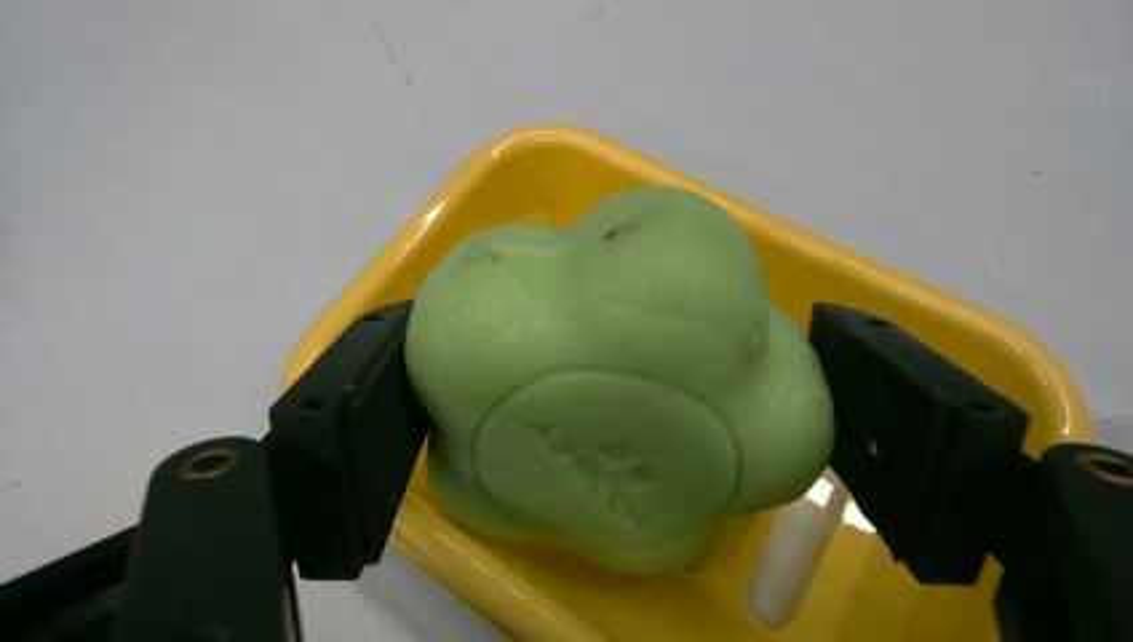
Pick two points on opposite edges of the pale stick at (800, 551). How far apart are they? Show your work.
Physical size: about 1.0 cm
Endpoints: (771, 536), (818, 560)
Apparent size = sqrt((818 - 771)^2 + (560 - 536)^2) = 53 px
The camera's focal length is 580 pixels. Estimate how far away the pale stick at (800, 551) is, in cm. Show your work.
Distance from the camera = focal length * physical size / apparent size = 580 * 1.0 / 53 = 10.9 cm
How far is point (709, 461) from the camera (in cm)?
7.2
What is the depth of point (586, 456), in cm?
7.3
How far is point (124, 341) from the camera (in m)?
0.154
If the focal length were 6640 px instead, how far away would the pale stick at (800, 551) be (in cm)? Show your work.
Distance from the camera = focal length * physical size / apparent size = 6640 * 1.0 / 53 = 125.3 cm
